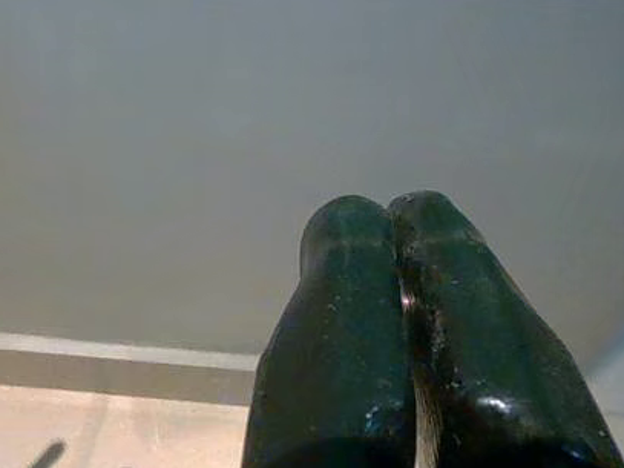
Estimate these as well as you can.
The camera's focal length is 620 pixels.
**Question:** Guess how far pixel (312, 20) is from the lens. I need it in cm. Answer in a sentence.
**Answer:** Pixel (312, 20) sits about 44.0 centimetres away.

**Question:** Estimate how far from the lens pixel (189, 56) is. I need it in cm. Answer in a sentence.
**Answer:** Pixel (189, 56) sits about 47.7 centimetres away.

**Question:** Which is nearest the camera out of pixel (66, 36) and pixel (249, 456)? Answer in a sentence.
**Answer:** Pixel (249, 456) is nearer.

**Question:** Can you measure pixel (431, 95) to pixel (66, 36) in cm? Answer in a sentence.
**Answer:** It's about 28.8 centimetres.

**Question:** Depth reading at pixel (431, 95) in cm? Tell me briefly.
**Answer:** Maybe 47.9 centimetres.

**Question:** dist pixel (312, 20) to pixel (272, 92) in cm? Answer in a sentence.
**Answer:** They're about 7.6 centimetres apart.

